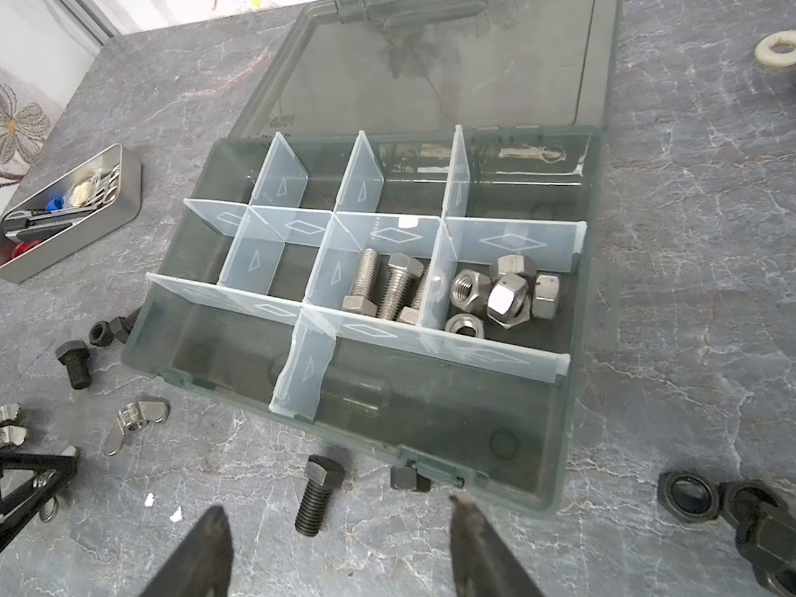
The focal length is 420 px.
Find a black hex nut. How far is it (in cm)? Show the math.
Location: (767, 533)
Endpoints: (751, 562), (790, 514)
Apparent span = sqrt((790 - 751)^2 + (562 - 514)^2) = 62 px
Actual span: about 2.3 cm
Depth = focal length * actual span / apparent span = 420 * 2.3 / 62 = 15.6 cm
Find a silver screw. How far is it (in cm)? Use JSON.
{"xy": [403, 264], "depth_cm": 27.9}
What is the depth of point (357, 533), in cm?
25.2
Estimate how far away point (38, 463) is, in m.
0.32
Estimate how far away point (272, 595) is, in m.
0.26
